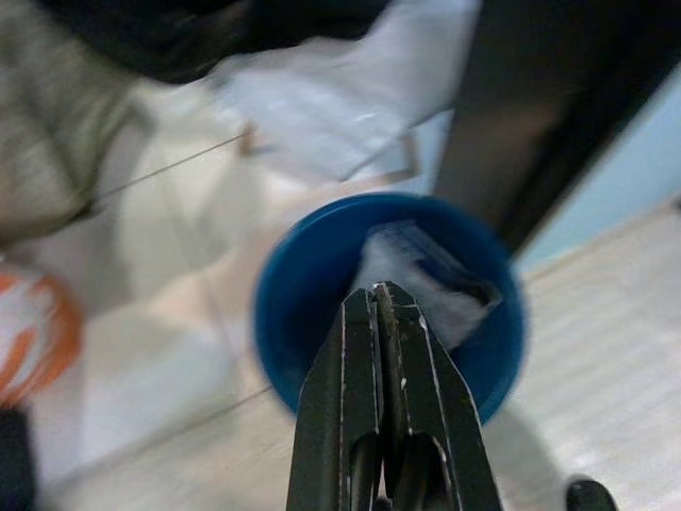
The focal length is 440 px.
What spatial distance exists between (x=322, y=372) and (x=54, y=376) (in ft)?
2.90

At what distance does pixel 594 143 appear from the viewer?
36.0 centimetres

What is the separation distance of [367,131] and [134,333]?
56.3 centimetres

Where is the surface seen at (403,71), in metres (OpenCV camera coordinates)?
(0.076, -0.233, 0.549)

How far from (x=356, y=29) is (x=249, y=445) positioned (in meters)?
0.63

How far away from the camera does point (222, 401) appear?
0.74m

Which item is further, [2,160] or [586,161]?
[2,160]

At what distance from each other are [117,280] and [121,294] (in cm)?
3.1

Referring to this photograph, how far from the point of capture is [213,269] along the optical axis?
83.5 cm

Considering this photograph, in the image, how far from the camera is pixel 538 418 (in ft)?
2.26

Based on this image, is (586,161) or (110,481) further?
(110,481)

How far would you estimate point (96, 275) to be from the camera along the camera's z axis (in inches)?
33.33

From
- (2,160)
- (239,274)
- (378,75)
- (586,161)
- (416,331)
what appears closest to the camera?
(416,331)

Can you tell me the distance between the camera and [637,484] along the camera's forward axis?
64.6 centimetres

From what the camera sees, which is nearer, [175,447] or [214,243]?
[175,447]

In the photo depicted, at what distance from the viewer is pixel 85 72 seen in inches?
32.88

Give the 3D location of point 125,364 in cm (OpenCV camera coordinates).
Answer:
(-39.8, 19.8, 78.4)

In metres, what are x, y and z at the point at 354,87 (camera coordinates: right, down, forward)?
(0.014, -0.223, 0.575)

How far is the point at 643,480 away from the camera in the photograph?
64.8 cm

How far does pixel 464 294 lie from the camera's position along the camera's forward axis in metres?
0.55

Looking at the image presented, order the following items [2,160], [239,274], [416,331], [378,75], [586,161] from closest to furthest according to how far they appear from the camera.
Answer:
1. [416,331]
2. [586,161]
3. [378,75]
4. [2,160]
5. [239,274]

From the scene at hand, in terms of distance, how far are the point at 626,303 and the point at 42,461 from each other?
1.02 meters

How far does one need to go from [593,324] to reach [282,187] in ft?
2.05
